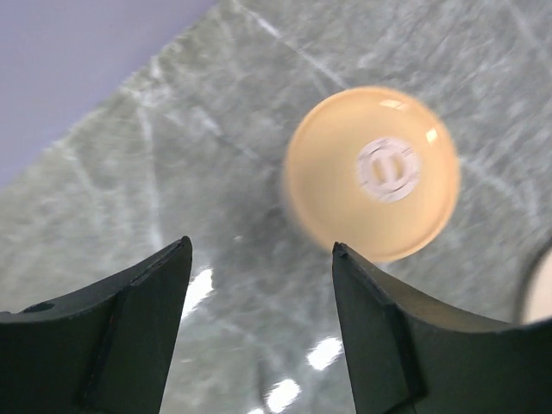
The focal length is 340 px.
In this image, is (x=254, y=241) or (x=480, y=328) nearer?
(x=480, y=328)

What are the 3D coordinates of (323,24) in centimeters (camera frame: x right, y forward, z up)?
(4.3, 29.9, 16.5)

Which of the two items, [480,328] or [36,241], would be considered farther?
[36,241]

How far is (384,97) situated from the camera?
8.66 inches

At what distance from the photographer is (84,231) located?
0.897 feet

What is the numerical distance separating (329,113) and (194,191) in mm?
130

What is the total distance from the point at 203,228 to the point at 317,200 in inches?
4.38

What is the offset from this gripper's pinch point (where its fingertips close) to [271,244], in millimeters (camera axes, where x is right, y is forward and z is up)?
(3, 134, -12)

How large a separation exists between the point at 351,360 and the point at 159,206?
0.212m

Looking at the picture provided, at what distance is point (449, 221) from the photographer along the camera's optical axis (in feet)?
0.965

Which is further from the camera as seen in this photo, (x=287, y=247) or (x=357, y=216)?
(x=287, y=247)

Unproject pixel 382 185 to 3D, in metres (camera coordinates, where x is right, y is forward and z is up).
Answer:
(0.070, 0.221, 0.016)

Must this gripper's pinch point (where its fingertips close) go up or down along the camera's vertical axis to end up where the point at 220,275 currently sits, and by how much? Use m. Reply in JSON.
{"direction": "down", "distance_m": 0.037}

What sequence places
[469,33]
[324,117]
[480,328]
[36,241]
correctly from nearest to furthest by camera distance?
[480,328] < [324,117] < [36,241] < [469,33]

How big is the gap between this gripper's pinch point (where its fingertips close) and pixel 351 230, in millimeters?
86

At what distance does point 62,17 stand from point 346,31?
9.64 inches

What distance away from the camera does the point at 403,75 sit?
30.1 cm

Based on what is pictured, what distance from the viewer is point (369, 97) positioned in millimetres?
219

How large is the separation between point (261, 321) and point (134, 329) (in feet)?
0.648

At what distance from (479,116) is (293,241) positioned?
20.4 cm

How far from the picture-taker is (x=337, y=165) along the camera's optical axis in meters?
0.217

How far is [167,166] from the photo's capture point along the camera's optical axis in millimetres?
281

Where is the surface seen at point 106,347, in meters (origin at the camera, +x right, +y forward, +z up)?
(-0.039, 0.077, -0.032)

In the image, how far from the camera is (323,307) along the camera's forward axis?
0.925 ft

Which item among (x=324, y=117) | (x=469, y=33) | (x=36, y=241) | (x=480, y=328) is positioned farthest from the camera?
(x=469, y=33)

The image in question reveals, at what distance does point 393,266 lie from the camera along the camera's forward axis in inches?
11.35

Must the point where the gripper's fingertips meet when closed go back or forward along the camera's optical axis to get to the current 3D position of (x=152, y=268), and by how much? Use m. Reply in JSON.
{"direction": "back", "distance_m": 0.042}
